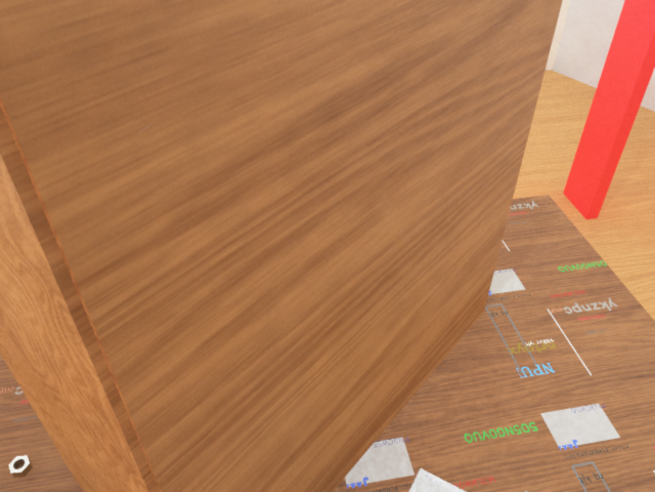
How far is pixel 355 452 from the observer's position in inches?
23.91

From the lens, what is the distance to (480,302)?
76.5 cm

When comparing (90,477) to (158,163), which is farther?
(90,477)

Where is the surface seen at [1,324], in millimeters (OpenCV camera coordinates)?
(-220, 53, 380)

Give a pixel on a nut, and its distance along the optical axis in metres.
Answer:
(16,463), 0.623 metres

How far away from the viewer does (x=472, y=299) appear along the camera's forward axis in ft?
2.376

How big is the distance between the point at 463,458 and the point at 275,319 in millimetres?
378

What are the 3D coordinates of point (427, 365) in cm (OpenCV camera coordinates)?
(12.2, 14.6, 68.6)

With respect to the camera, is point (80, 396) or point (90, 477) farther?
point (90, 477)

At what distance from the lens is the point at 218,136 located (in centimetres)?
25.5

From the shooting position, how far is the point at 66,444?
493 millimetres

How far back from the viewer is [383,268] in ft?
1.512

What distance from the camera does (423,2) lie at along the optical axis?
342mm

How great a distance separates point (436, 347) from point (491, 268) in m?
0.135

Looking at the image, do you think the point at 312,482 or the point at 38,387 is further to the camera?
the point at 312,482

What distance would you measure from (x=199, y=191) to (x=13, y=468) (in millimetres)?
526

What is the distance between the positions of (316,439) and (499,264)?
1.598 ft

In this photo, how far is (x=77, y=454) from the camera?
477mm
